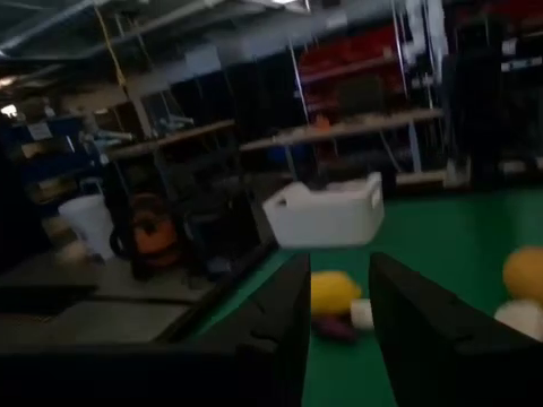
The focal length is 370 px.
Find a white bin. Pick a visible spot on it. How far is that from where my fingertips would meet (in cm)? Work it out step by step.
Where the fingertips would meet: at (347, 270), depth ≈ 11.0 cm
White bin: at (83, 210), depth ≈ 326.5 cm
Ahead = object depth − fingertip depth = 326.5 − 11.0 = 315.5 cm
Right of the fingertips ≈ -208.3 cm
Down from the fingertips ≈ 1.9 cm
Total distance = √(ahead² + right² + down²) = √(315.5² + (-208.3)² + 1.9²) = 378.1 cm
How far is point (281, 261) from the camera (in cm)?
61.5
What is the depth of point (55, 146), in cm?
384.4
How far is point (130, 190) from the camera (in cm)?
351.8
